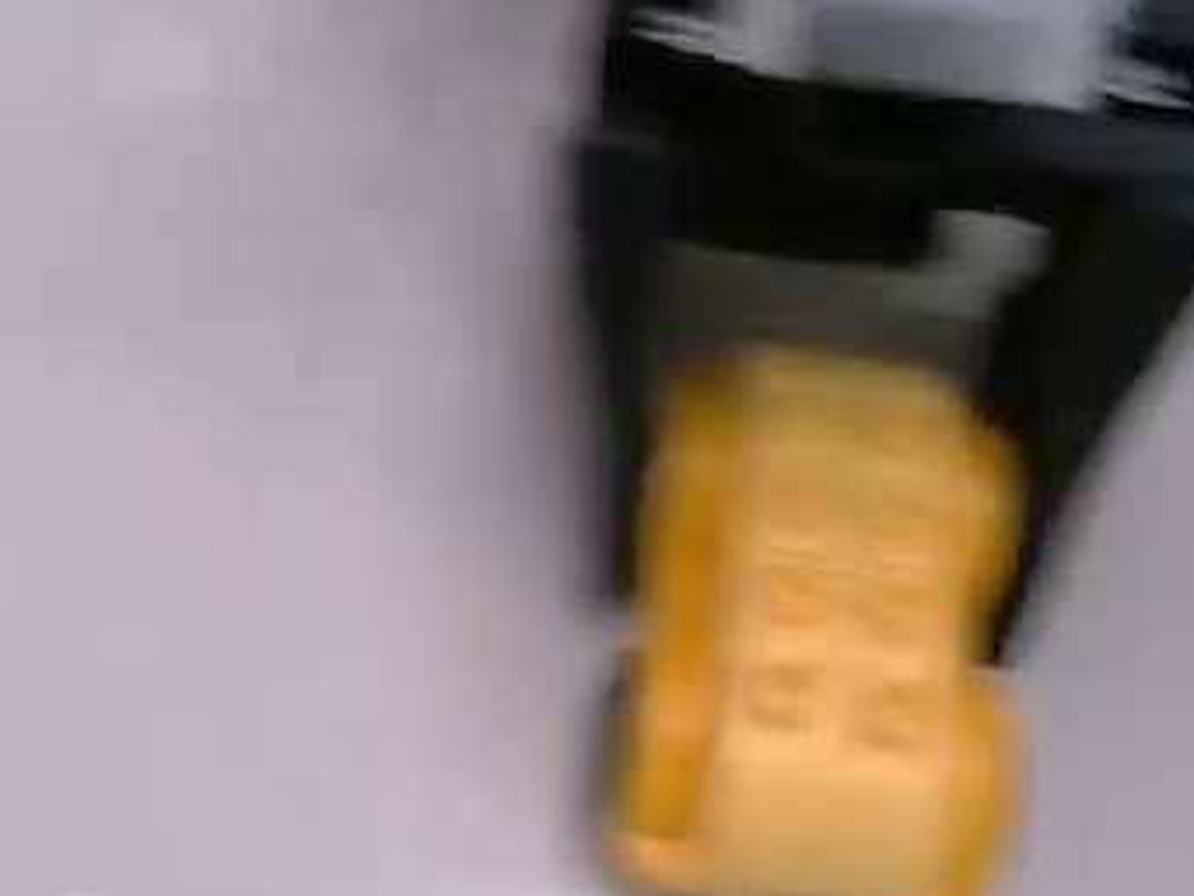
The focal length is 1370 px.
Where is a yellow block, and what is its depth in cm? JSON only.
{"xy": [817, 743], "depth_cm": 19.2}
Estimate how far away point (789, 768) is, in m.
0.191
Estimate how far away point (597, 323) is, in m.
0.217
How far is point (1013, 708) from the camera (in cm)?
23.4
